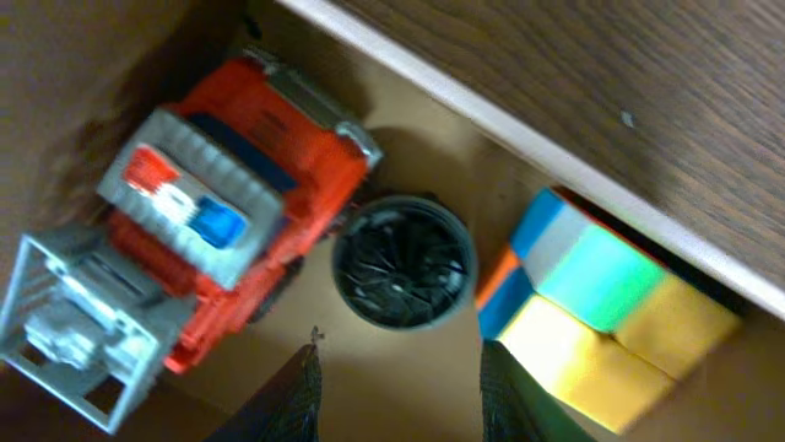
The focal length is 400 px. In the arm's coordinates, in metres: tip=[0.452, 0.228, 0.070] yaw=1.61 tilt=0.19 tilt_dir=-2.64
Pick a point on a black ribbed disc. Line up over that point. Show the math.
Black ribbed disc: at (404, 260)
Spot straight below the gripper: (401, 283)
Offset right in the picture: about 0.001 m
Offset up in the picture: about 0.008 m
Picture right, in the arm's axes = (cos(yaw), sin(yaw)) = (cos(1.61), sin(1.61)) = (-0.039, 0.999)
Picture up, in the arm's axes = (-sin(yaw), cos(yaw)) = (-0.999, -0.039)
Move = offset right * picture right + offset up * picture up = 0.001 * (-0.039, 0.999) + 0.008 * (-0.999, -0.039) = (-0.008, 0.001) m
Target = tip + move = (0.452, 0.228) + (-0.008, 0.001) = (0.444, 0.229) m
Length of the move = sqrt((-0.008)^2 + 0.001^2) = 0.008 m
Lined up already (within 0.02 m)? 0.008 < 0.02, so yes
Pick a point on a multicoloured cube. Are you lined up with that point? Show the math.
Multicoloured cube: at (601, 301)
Spot straight below the gripper: (401, 283)
Offset right in the picture: about 0.057 m
Offset up in the picture: about 0.009 m (measured parallel to the ground, though from here the point appears below the landing spot)
Picture right, in the arm's axes = (cos(yaw), sin(yaw)) = (cos(1.61), sin(1.61)) = (-0.039, 0.999)
Picture up, in the arm's axes = (-sin(yaw), cos(yaw)) = (-0.999, -0.039)
Move = offset right * picture right + offset up * picture up = 0.057 * (-0.039, 0.999) + 0.009 * (-0.999, -0.039) = (-0.011, 0.057) m
Target = tip + move = (0.452, 0.228) + (-0.011, 0.057) = (0.441, 0.285) m
Length of the move = sqrt((-0.011)^2 + 0.057^2) = 0.058 m
Lined up (within 0.02 m)? 0.058 >= 0.02, so no
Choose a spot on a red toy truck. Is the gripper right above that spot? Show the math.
Red toy truck: at (210, 233)
Spot straight below the gripper: (401, 283)
Offset right in the picture: about -0.043 m
Offset up in the picture: about 0.031 m
Picture right, in the arm's axes = (cos(yaw), sin(yaw)) = (cos(1.61), sin(1.61)) = (-0.039, 0.999)
Picture up, in the arm's axes = (-sin(yaw), cos(yaw)) = (-0.999, -0.039)
Move = offset right * picture right + offset up * picture up = -0.043 * (-0.039, 0.999) + 0.031 * (-0.999, -0.039) = (-0.029, -0.044) m
Target = tip + move = (0.452, 0.228) + (-0.029, -0.044) = (0.423, 0.184) m
Length of the move = sqrt((-0.029)^2 + (-0.044)^2) = 0.053 m
Lined up (within 0.02 m)? 0.053 >= 0.02, so no
